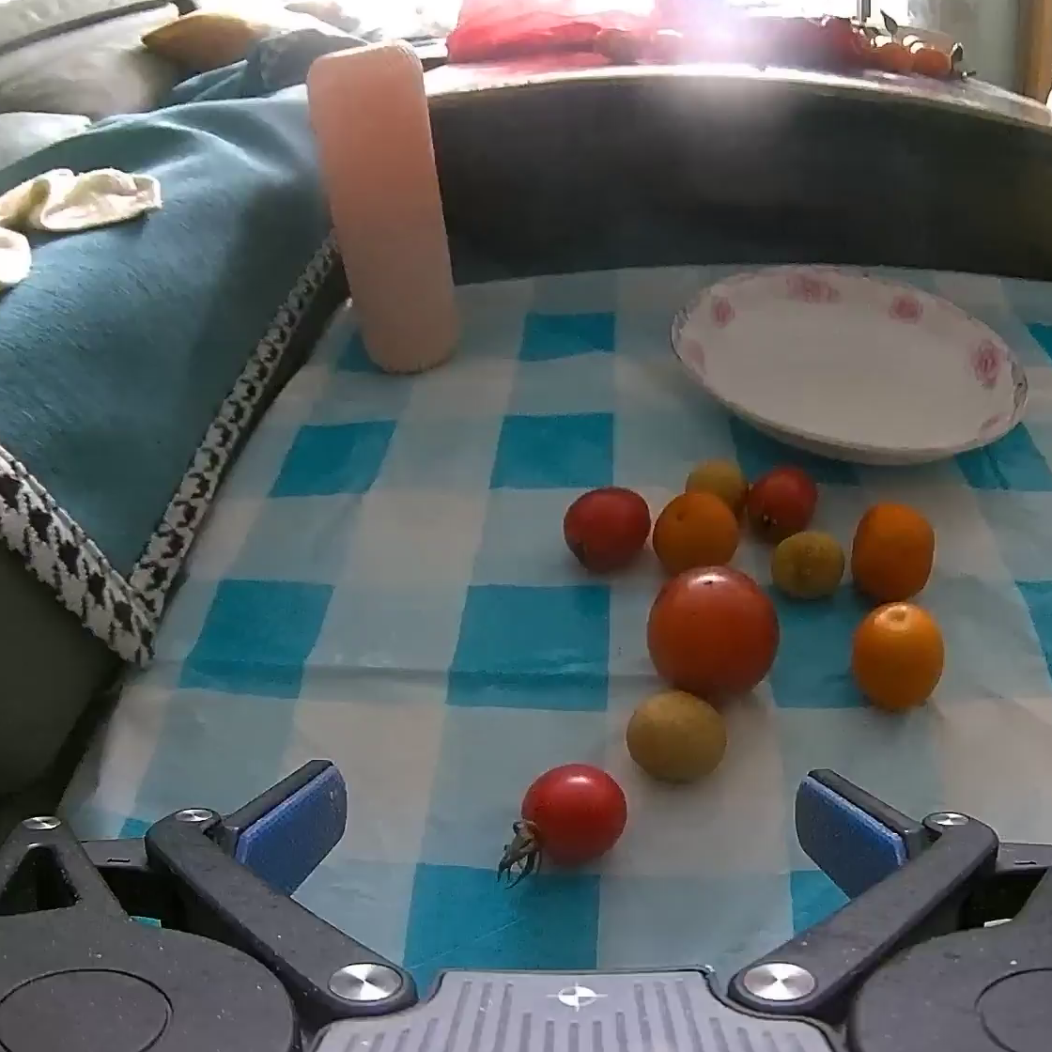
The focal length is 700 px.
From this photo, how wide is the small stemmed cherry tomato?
approx. 32 millimetres
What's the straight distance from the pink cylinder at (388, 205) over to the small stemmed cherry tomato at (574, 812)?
approx. 292 millimetres
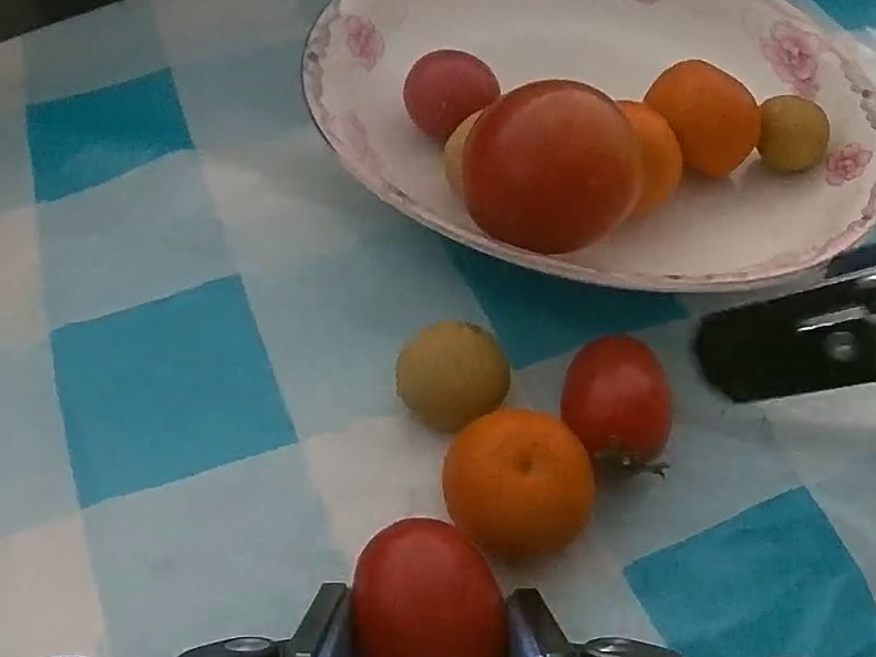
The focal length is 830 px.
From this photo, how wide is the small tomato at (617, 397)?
approx. 26 millimetres
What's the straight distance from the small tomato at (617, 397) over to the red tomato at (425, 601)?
approx. 67 millimetres
